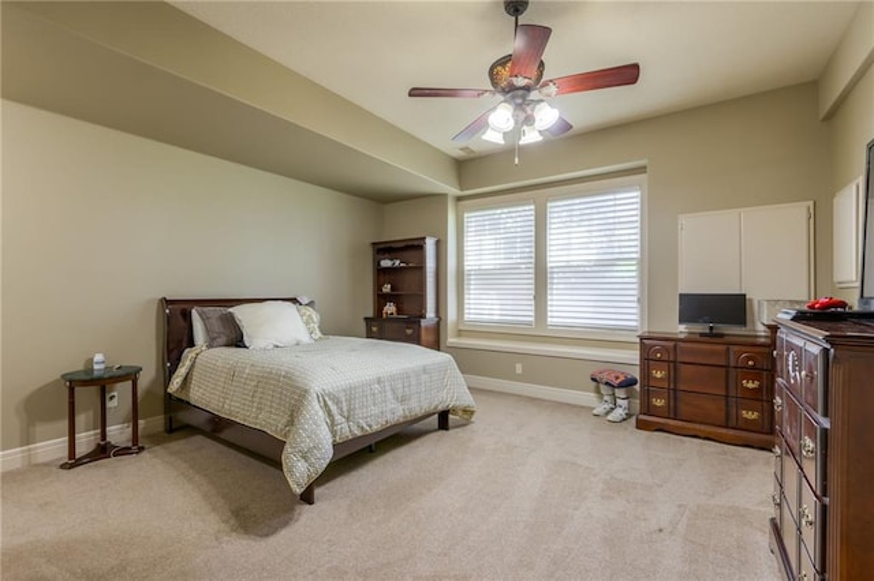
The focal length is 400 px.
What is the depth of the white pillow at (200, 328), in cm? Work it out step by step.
Opposite edges: (196, 306), (201, 345)
Physical size ≈ 33.6 cm
Size in pixels = √((201 - 196)² + (345 - 306)²) = 39 px
Depth = focal length × physical size / size in pixels = 400 × 33.6 / 39 = 344.6 cm
